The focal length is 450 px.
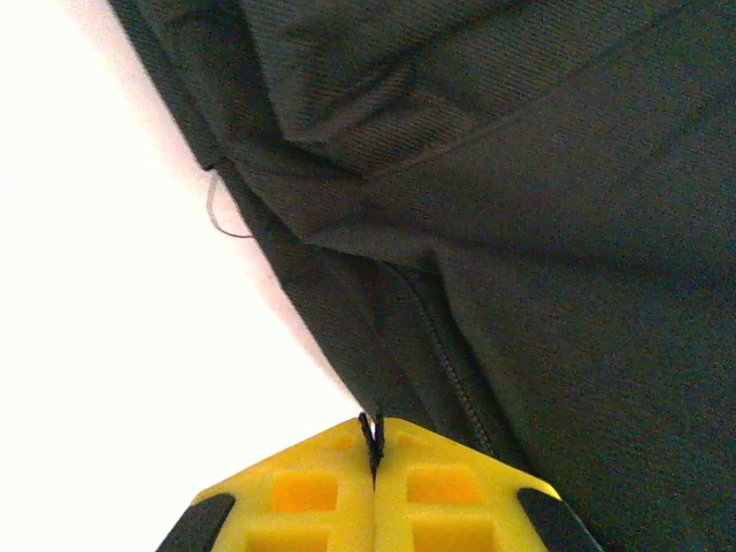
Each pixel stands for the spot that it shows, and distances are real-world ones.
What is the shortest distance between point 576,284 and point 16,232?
0.601 feet

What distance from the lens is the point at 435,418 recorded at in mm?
148

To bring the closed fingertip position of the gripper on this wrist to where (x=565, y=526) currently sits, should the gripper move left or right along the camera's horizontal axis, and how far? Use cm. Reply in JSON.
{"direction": "right", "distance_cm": 2.3}

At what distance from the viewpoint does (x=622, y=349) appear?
129mm

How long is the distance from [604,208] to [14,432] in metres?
0.204

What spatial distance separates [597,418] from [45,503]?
18.1 cm

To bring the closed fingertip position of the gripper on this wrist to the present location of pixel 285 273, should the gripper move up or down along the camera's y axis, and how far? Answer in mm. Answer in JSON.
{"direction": "up", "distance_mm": 35}

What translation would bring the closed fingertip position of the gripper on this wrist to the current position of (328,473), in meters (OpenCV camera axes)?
(-0.008, -0.003, -0.023)

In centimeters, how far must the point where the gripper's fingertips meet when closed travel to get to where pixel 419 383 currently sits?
5.7

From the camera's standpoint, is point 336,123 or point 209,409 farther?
point 209,409

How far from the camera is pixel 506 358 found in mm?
135

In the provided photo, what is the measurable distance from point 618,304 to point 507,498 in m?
0.090

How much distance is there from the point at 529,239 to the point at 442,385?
54mm

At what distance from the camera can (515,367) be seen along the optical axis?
0.134 metres

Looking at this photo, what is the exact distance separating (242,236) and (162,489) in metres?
0.091

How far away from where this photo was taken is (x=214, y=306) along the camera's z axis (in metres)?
0.155

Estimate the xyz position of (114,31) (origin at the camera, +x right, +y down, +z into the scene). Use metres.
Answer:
(-0.088, -0.083, 0.154)

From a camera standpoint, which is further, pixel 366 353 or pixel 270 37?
pixel 366 353

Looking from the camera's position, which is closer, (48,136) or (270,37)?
(270,37)

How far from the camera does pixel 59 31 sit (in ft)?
0.504

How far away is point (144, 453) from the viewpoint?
0.154 metres

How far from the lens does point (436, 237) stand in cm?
13.8

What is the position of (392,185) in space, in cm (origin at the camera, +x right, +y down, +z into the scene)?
(0.7, -2.6, 13.6)

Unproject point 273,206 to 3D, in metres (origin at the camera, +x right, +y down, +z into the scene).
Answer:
(-0.029, -0.020, 0.136)

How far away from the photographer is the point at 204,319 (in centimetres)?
15.5
